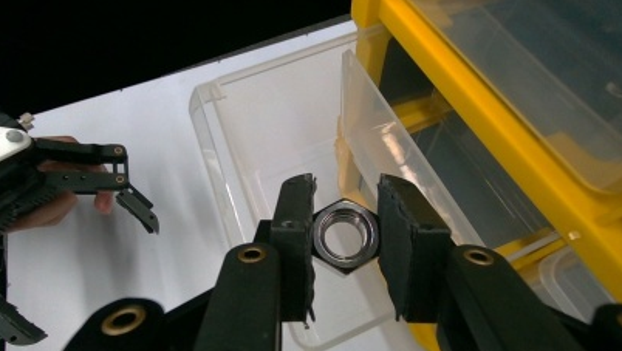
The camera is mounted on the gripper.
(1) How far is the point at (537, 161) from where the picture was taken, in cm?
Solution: About 10.7 cm
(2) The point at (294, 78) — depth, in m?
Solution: About 0.179 m
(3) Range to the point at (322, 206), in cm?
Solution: About 33.3 cm
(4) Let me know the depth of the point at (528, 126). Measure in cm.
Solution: About 11.0 cm
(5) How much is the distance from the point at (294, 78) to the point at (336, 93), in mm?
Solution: About 42 mm
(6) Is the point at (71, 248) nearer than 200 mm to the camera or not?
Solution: Nope
